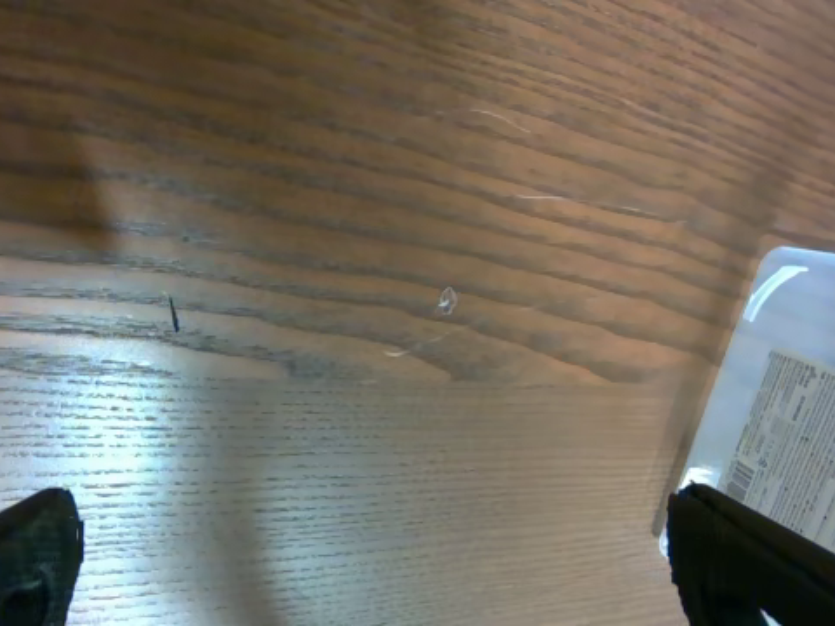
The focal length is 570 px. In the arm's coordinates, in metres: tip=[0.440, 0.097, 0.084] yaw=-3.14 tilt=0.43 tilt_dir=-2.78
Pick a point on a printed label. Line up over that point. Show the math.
Printed label: pixel (834, 440)
Spot straight below the gripper: (277, 336)
Offset right in the picture: about 0.192 m
Offset up in the picture: about -0.045 m
Picture right, in the arm's axes = (cos(yaw), sin(yaw)) = (cos(-3.14), sin(-3.14)) = (-1.000, -0.002)
Picture up, in the arm's axes = (-sin(yaw), cos(yaw)) = (0.002, -1.000)
Move = offset right * picture right + offset up * picture up = 0.192 * (-1.000, -0.002) + (-0.045) * (0.002, -1.000) = (-0.192, 0.045) m
Goal = tip + move = (0.440, 0.097) + (-0.192, 0.045) = (0.248, 0.142) m
Distance to move = sqrt((-0.192)^2 + 0.045^2) = 0.197 m
Lined up to begin with (within 0.02 m)? 0.197 >= 0.02, so no
